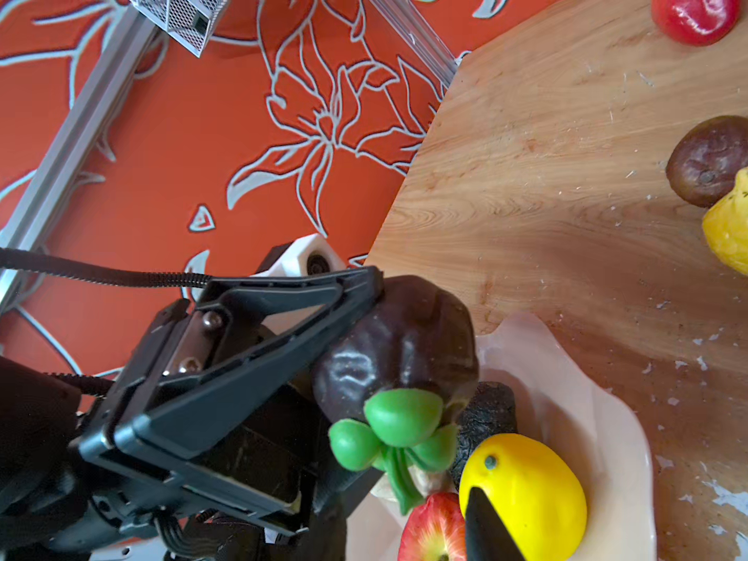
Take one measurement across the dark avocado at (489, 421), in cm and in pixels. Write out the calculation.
Actual size ≈ 7.5 cm
Edges: (453, 481), (510, 388)
Size in pixels = √((510 - 453)² + (481 - 388)²) = 109 px
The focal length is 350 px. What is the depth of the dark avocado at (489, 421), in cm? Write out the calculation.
Depth = focal length · actual size / size in pixels = 350 · 7.5 / 109 = 24.1 cm
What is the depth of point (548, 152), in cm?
39.9
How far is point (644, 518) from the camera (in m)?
0.17
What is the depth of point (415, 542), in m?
0.23
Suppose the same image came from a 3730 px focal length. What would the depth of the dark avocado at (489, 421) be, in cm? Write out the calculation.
Depth = focal length · actual size / size in pixels = 3730 · 7.5 / 109 = 256.7 cm
